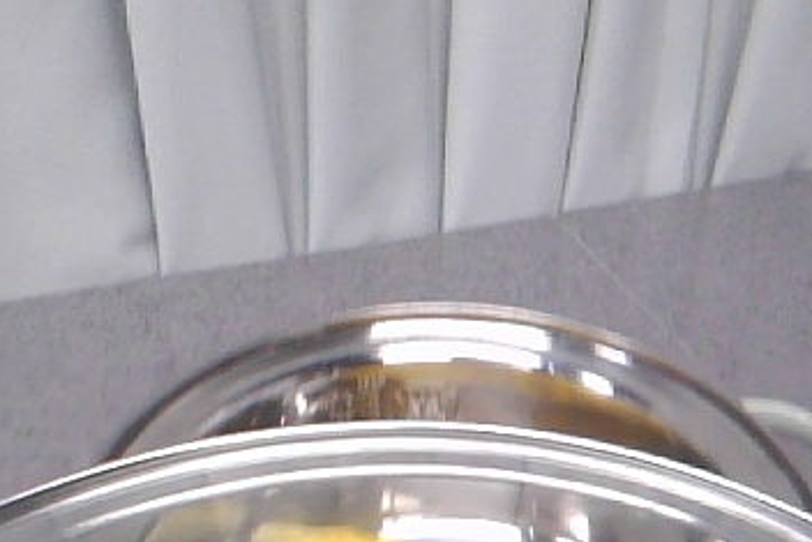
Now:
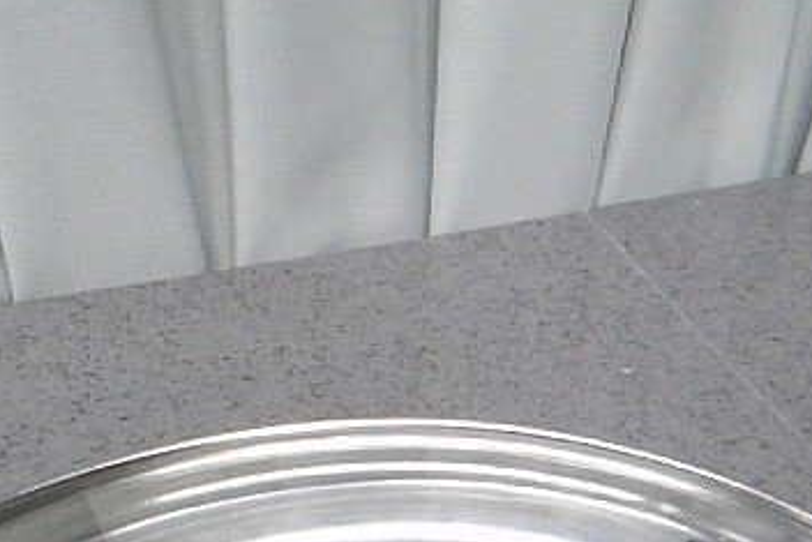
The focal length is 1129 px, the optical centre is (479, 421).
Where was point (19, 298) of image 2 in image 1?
[165, 273]
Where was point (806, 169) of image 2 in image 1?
[717, 183]
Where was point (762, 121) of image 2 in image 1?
[682, 147]
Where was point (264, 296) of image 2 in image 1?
[329, 269]
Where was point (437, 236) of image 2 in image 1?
[448, 231]
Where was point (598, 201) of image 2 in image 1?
[563, 207]
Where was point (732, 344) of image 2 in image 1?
[653, 299]
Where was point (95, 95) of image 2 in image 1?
[224, 132]
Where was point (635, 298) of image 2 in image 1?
[588, 270]
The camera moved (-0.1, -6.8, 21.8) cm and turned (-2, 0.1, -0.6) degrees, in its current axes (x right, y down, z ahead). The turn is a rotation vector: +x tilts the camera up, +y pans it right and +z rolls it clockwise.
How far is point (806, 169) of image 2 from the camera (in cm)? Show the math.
In image 1: (717, 183)
Lens distortion: small
Without the rotation = (717, 183) rotated by (2, -0.1, 0.6) degrees = (720, 144)
Shift in x = 720 − 806 = -86 px
Pixels from centre = 720 − 479 = 241 px
Depth = (focal length × move right − pixels from centre × move ahead) ÷ shift = (1129 × (-0.1) − 241 × 21.8) ÷ (-86) = (-112.9 − 5253.8) ÷ (-86) = -5366.7 ÷ (-86) = 62.4 cm
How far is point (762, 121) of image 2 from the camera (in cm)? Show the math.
In image 1: (682, 147)
Lens distortion: small
Without the rotation = (682, 147) rotated by (2, -0.1, 0.6) degrees = (685, 107)
Shift in x = 685 − 762 = -77 px
Pixels from centre = 685 − 479 = 206 px
Depth = (focal length × move right − pixels from centre × move ahead) ÷ shift = (1129 × (-0.1) − 206 × 21.8) ÷ (-77) = (-112.9 − 4490.8) ÷ (-77) = -4603.7 ÷ (-77) = 59.8 cm
